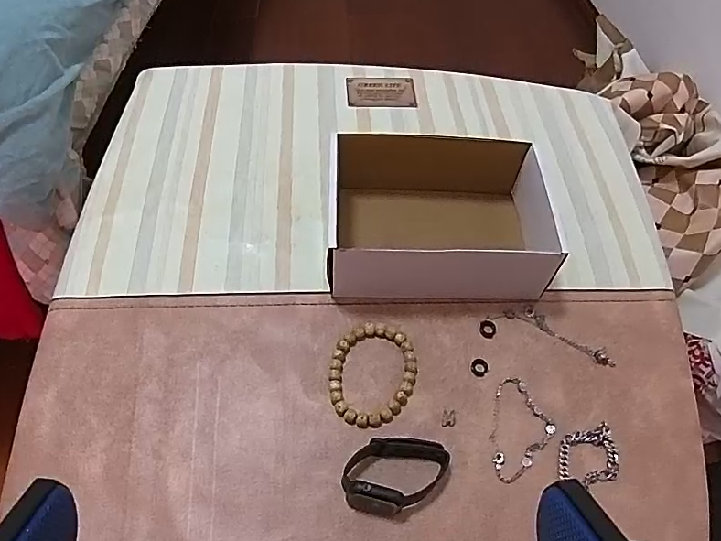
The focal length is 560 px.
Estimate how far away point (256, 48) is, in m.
1.33
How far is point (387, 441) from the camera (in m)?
0.39
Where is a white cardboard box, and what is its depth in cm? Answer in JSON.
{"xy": [428, 216], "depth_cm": 49.3}
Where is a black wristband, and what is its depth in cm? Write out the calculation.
Position in the image: (368, 497)
Opposite edges: (342, 477), (444, 477)
Apparent size = 444 − 342 = 102 px
Real size ≈ 7.4 cm
Depth = focal length × real size ÷ apparent size = 560 × 7.4 ÷ 102 = 40.6 cm
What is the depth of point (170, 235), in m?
0.49
